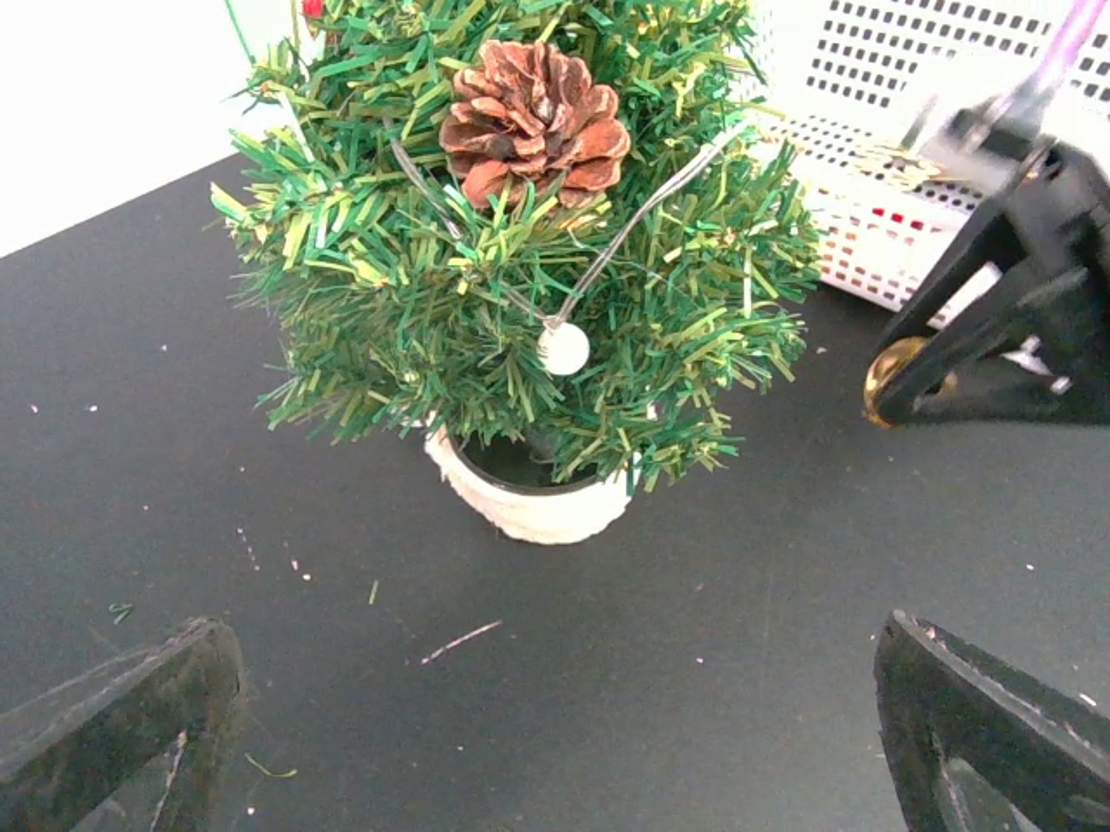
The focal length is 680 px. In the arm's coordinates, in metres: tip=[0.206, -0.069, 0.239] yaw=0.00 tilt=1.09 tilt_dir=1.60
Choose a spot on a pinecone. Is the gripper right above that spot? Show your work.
Pinecone: pixel (533, 120)
Spot straight below the gripper: below the picture
Offset right in the picture ~ -0.006 m
Offset up in the picture ~ 0.111 m
Picture right, in the arm's axes = (cos(yaw), sin(yaw)) = (cos(0.00), sin(0.00)) = (1.000, 0.000)
Picture up, in the arm's axes = (-sin(yaw), cos(yaw)) = (0.000, 1.000)
Move = offset right * picture right + offset up * picture up = -0.006 * (1.000, 0.000) + 0.111 * (0.000, 1.000) = (-0.006, 0.111) m
Goal = tip + move = (0.206, -0.069) + (-0.006, 0.111) = (0.200, 0.042) m
Distance to move = sqrt((-0.006)**2 + 0.111**2) = 0.111 m
Lined up (within 0.02 m)? 0.111 >= 0.02, so no
